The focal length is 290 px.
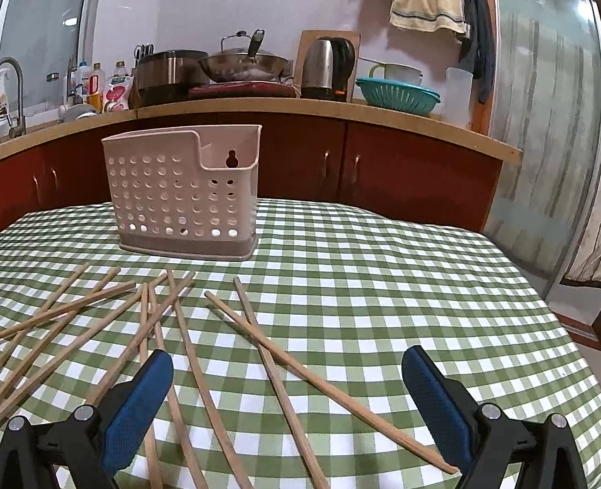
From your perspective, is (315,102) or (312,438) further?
(315,102)

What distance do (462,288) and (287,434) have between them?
0.892ft

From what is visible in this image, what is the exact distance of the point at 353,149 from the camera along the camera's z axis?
0.631 m

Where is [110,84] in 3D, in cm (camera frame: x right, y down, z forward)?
(-82.2, -74.7, 90.3)

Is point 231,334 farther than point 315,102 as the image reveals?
No

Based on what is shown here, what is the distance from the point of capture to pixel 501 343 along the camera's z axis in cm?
22.4

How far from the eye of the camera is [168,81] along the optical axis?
867 millimetres

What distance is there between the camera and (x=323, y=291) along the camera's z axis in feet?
0.916

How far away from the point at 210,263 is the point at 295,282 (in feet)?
0.327

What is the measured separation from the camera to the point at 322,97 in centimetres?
78.1

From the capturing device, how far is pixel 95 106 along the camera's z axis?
0.901 m

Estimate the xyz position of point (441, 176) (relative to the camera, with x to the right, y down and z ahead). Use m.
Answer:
(0.320, -0.159, 0.577)

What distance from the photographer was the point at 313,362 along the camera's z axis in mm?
199

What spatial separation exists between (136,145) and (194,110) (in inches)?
22.23

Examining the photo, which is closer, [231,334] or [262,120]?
[231,334]

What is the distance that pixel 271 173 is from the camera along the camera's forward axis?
733 mm

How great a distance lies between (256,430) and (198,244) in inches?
8.59

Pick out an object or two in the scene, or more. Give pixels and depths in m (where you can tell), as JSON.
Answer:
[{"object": "wooden counter", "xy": [376, 115], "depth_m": 0.563}, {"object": "sink tap", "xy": [20, 101]}, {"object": "kettle", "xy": [328, 69], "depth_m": 0.744}]
